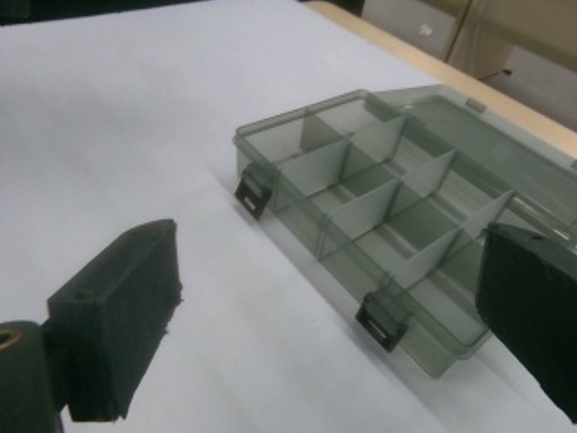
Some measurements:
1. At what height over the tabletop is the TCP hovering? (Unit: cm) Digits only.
11.8
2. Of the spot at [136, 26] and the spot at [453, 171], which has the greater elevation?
spot at [453, 171]
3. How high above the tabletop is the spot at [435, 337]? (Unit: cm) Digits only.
3.5
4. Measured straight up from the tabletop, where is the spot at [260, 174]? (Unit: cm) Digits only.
3.3
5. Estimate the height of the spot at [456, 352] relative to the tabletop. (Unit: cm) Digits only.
3.7
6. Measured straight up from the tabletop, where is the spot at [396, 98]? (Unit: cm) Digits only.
2.1
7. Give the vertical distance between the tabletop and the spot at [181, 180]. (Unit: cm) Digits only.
0.0
